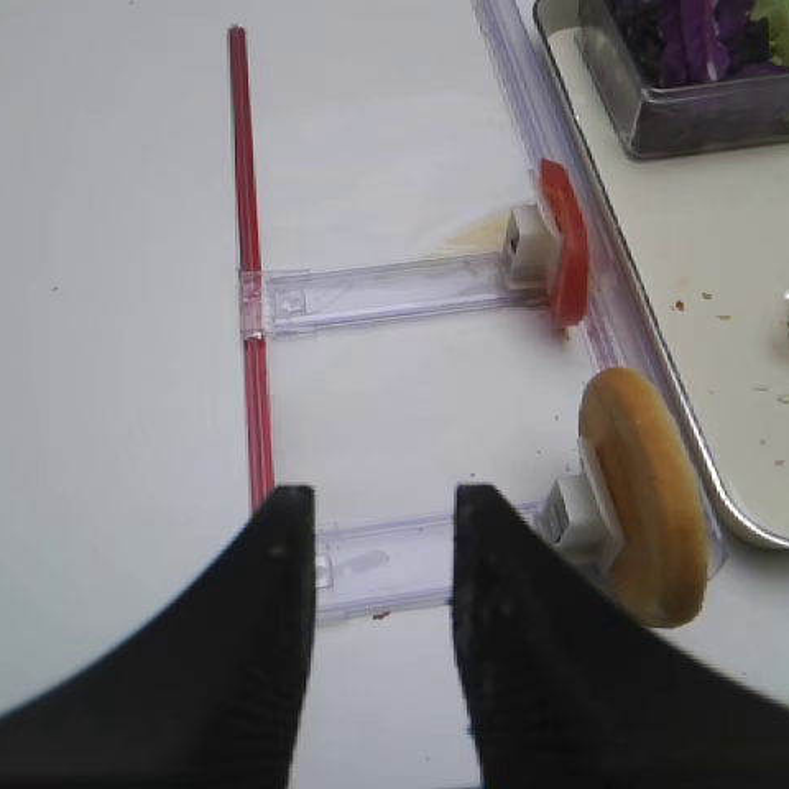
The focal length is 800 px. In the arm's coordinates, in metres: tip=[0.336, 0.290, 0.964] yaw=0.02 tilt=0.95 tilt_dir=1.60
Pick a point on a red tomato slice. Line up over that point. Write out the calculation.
Red tomato slice: at (569, 296)
Where the gripper would land: (389, 747)
Gap right in the picture ≈ 0.084 m
Gap up in the picture ≈ 0.174 m
Picture right, in the arm's axes = (cos(yaw), sin(yaw)) = (cos(0.02), sin(0.02)) = (1.000, 0.020)
Picture up, in the arm's axes = (-sin(yaw), cos(yaw)) = (-0.020, 1.000)
Move = gap right * picture right + gap up * picture up = 0.084 * (1.000, 0.020) + 0.174 * (-0.020, 1.000) = (0.081, 0.176) m
Goal = tip + move = (0.336, 0.290) + (0.081, 0.176) = (0.417, 0.466) m
Distance to move = sqrt(0.081^2 + 0.176^2) = 0.194 m
Lined up already (within 0.02 m)? 0.194 >= 0.02, so no
